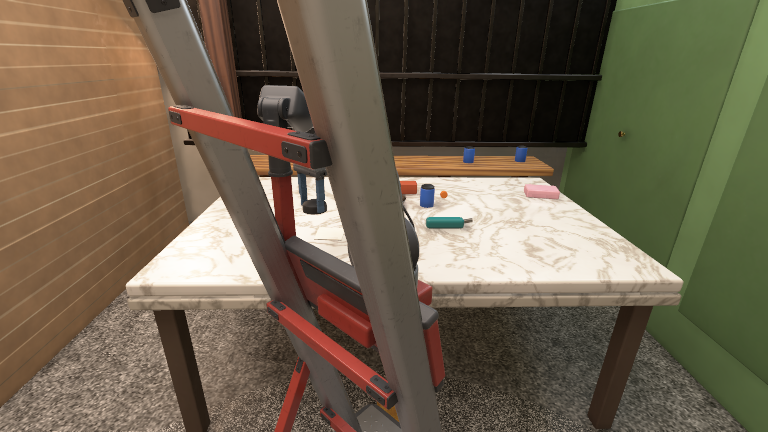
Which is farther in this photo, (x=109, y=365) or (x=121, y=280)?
(x=121, y=280)

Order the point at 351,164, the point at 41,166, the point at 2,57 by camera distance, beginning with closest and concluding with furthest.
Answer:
the point at 351,164
the point at 2,57
the point at 41,166

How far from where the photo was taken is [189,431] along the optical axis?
1.49 meters

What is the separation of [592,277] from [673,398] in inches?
39.41

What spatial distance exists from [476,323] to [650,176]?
126.0 cm

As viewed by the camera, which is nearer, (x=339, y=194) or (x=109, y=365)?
(x=339, y=194)

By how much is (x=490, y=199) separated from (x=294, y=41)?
170.9cm

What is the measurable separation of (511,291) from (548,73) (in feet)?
6.25

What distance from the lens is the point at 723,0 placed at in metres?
1.65

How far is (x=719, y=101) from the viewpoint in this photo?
5.485 ft

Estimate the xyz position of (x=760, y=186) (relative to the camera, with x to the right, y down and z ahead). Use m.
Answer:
(1.490, -0.117, 1.496)

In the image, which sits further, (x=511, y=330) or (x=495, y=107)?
(x=495, y=107)

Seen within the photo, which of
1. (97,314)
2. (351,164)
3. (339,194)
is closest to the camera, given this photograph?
(351,164)

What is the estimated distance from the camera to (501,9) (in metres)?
2.38

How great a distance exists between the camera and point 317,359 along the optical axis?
1.01 metres

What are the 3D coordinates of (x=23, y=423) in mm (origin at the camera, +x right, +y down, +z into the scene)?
(-1486, 855, 1559)

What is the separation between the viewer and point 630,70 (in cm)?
224.5

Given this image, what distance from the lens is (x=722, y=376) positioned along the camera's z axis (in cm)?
166.9

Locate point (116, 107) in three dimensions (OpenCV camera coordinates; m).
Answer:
(-1.672, -0.678, 2.364)

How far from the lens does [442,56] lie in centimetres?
247.7

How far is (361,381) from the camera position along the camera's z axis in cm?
66.5

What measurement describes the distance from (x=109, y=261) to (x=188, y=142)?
899 mm

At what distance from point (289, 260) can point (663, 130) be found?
2.11 meters
